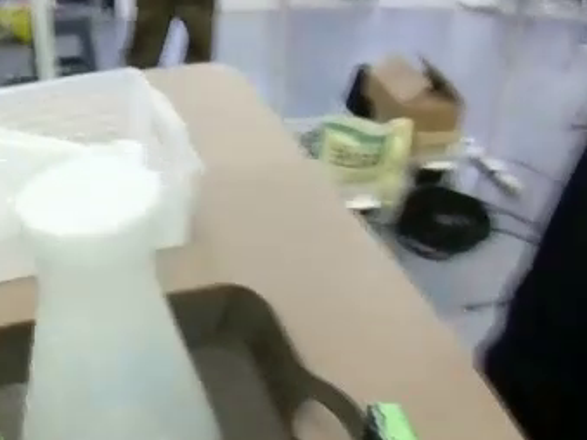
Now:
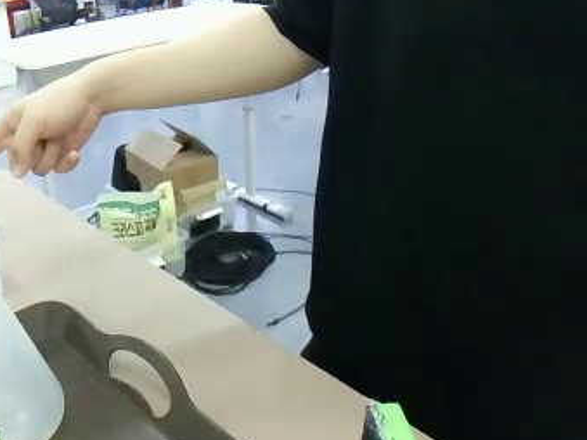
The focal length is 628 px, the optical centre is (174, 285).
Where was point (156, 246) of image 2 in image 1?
[372, 185]
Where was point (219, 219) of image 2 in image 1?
[445, 173]
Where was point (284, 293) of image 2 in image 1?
[490, 277]
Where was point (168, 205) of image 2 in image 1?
[397, 145]
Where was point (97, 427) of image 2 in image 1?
out of view
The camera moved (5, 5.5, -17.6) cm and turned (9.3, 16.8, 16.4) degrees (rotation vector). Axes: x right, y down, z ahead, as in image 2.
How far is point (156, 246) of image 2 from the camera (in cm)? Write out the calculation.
Same point in image 1: (372, 185)
Lens distortion: too large to triangulate
Depth by eye ≈ 215.9 cm
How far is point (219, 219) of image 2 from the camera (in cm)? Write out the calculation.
Same point in image 1: (445, 173)
Lens distortion: too large to triangulate
Depth by eye ≈ 245.0 cm
